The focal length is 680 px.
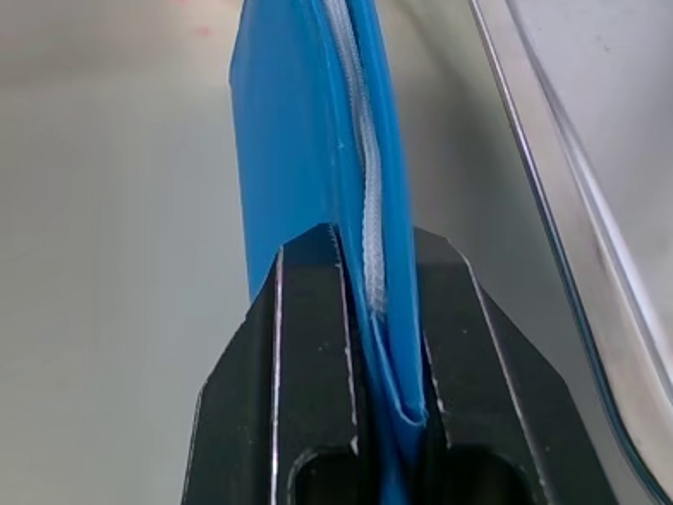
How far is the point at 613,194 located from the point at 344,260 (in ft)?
0.47

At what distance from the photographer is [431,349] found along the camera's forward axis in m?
0.07

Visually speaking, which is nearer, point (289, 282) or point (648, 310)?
point (289, 282)

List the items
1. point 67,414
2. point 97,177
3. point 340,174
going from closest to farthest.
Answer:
1. point 340,174
2. point 67,414
3. point 97,177

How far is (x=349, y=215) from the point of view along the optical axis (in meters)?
0.08

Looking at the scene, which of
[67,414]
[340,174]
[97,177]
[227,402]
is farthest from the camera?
[97,177]

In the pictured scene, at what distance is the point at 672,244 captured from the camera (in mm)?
187

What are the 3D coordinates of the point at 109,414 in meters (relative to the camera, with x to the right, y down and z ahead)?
(-0.051, 0.036, 0.151)

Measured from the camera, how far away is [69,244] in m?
0.18

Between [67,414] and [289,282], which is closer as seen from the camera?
[289,282]

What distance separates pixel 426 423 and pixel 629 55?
0.728ft

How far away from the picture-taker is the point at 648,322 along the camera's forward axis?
0.17 metres

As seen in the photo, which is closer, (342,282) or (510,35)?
(342,282)

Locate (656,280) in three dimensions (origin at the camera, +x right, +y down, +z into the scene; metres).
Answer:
(0.081, 0.007, 0.178)

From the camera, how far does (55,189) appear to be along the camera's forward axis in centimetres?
19.3

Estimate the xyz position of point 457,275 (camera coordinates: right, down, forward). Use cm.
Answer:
(1.3, 0.3, 7.7)

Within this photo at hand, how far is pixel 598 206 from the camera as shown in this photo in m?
0.19

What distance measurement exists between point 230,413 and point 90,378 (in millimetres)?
106

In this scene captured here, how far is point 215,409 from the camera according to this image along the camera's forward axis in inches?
2.47

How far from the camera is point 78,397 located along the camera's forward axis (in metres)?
0.15

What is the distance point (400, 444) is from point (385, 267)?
0.73 inches

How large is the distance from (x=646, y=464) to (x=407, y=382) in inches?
3.07

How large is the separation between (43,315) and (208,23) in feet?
0.46
